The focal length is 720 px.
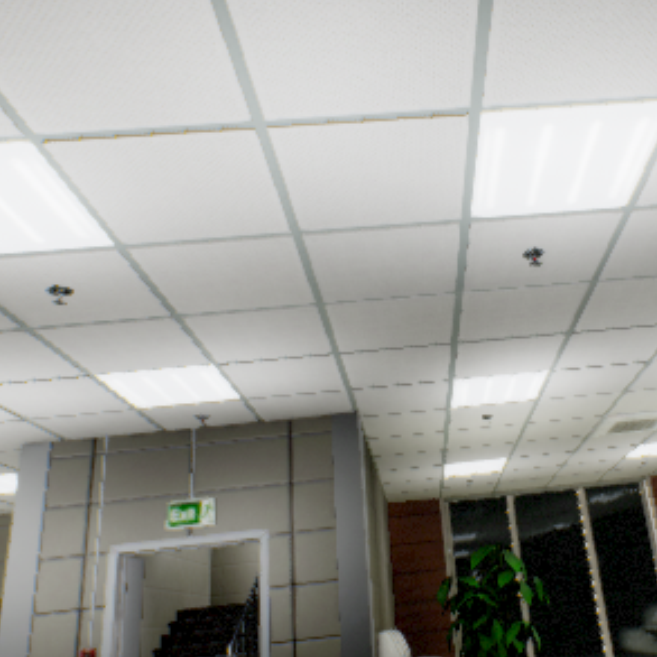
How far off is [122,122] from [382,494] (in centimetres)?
946

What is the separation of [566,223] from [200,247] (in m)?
2.21

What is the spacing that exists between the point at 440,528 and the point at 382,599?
3943 mm

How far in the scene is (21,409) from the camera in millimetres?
7081

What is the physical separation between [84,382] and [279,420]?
6.91 feet

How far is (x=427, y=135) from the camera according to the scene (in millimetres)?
3462

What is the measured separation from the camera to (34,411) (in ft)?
23.5

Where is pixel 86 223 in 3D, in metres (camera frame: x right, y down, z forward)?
(-1.26, -0.57, 4.17)

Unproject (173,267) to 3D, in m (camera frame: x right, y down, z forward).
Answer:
(-0.91, -0.37, 4.66)

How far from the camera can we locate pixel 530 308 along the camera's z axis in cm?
542

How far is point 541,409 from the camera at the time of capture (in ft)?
26.7

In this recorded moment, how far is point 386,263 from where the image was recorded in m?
4.67

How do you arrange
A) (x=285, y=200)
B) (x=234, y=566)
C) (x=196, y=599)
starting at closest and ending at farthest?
(x=285, y=200)
(x=196, y=599)
(x=234, y=566)

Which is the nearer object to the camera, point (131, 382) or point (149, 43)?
point (149, 43)

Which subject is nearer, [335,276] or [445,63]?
[445,63]

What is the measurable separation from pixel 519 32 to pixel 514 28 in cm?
3

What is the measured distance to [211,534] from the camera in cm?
749

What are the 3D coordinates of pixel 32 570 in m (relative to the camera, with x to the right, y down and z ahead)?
(-2.77, 2.34, 7.61)

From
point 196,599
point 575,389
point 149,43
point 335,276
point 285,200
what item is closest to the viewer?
point 149,43

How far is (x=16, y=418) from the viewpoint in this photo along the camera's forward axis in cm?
732

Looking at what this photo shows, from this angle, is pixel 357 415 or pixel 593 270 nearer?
pixel 593 270

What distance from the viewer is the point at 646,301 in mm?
5377

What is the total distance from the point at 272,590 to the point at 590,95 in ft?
18.7
